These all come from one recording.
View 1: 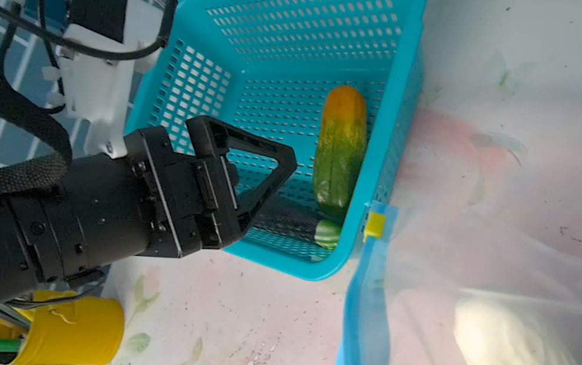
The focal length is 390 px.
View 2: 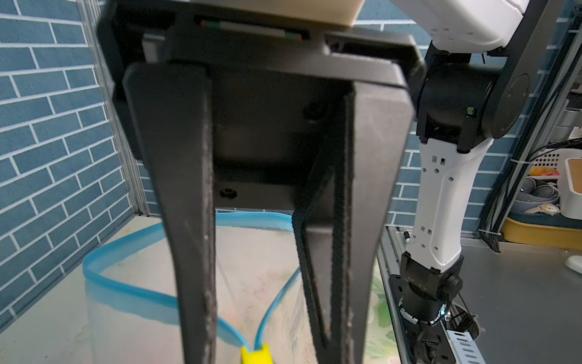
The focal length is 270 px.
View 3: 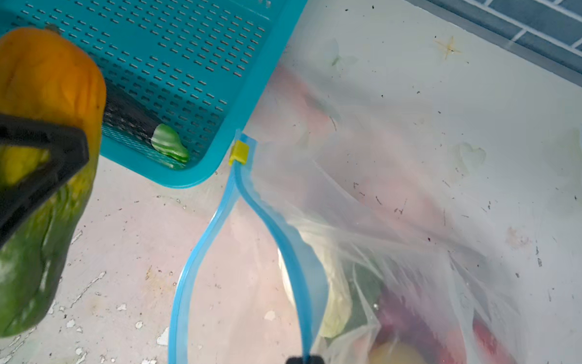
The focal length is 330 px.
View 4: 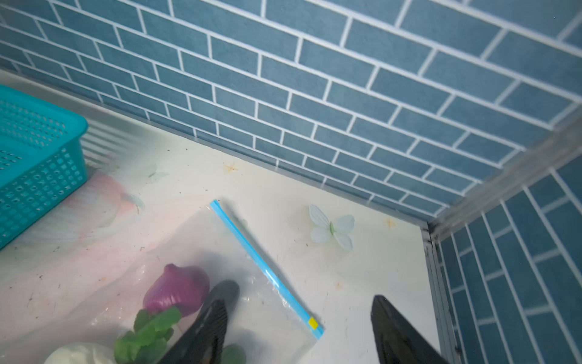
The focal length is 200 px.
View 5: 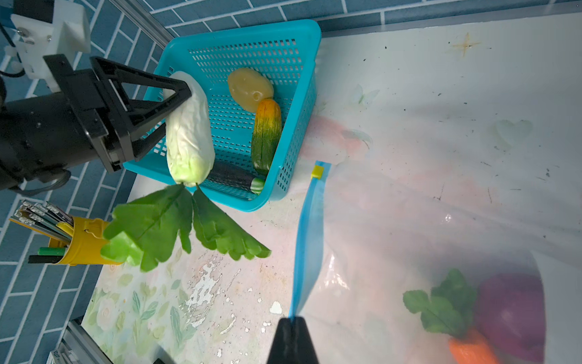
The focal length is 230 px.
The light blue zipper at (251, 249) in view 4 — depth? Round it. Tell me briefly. Looks like 36 cm.
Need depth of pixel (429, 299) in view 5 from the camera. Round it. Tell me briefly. That's 27 cm.
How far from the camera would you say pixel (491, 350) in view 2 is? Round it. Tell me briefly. Looks like 47 cm.
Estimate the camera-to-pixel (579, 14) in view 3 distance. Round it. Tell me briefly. Approximately 38 cm.
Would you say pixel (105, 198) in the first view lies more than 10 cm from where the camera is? yes
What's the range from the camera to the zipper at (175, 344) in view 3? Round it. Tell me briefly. 32 cm or so.
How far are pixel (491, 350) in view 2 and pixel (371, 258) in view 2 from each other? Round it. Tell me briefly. Roughly 57 cm in a straight line.
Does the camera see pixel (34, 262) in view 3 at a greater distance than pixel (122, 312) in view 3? no
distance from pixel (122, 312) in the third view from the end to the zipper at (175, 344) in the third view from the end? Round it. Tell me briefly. I get 6 cm.
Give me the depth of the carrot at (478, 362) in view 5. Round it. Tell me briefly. About 24 cm from the camera.
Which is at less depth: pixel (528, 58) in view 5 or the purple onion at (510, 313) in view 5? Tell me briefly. The purple onion at (510, 313) in view 5 is the nearer one.
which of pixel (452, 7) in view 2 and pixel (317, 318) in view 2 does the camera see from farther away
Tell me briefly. It's pixel (452, 7) in view 2.
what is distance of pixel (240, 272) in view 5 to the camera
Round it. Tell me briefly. It's roughly 39 cm from the lens.
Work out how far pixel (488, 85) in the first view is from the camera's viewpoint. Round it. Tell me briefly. The depth is 37 cm.
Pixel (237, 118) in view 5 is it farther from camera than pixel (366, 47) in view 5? yes
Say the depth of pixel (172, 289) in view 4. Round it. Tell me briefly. Depth: 28 cm.
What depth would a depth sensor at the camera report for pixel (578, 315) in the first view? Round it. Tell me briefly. About 26 cm from the camera.
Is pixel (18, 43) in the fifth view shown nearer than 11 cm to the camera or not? no
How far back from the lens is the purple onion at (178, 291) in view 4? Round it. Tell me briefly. Around 28 cm.
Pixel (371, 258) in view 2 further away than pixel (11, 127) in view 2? no
